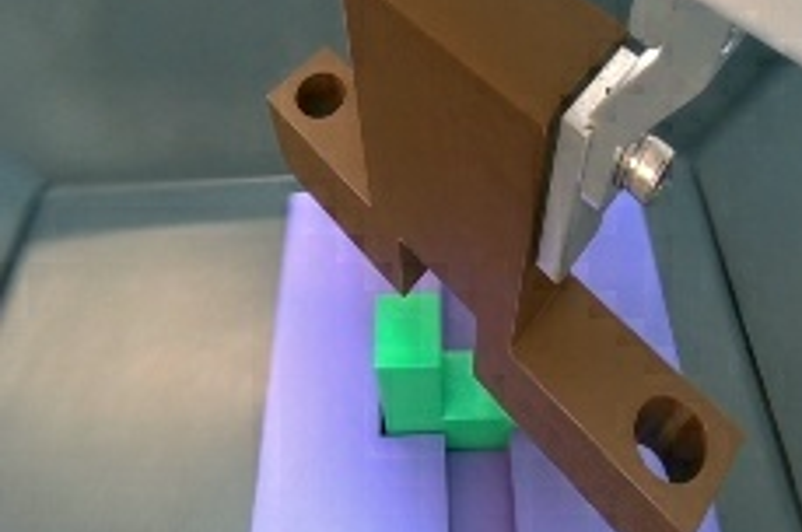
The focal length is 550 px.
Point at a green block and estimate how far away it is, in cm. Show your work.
Location: (408, 330)
Edge pixels: (376, 364), (439, 364)
Span in pixels = 439 - 376 = 63 px
True span: about 2.8 cm
Depth = focal length * true span / span in pixels = 550 * 2.8 / 63 = 24.4 cm
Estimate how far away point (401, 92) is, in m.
0.133
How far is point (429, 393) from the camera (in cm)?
26.1
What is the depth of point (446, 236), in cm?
15.4
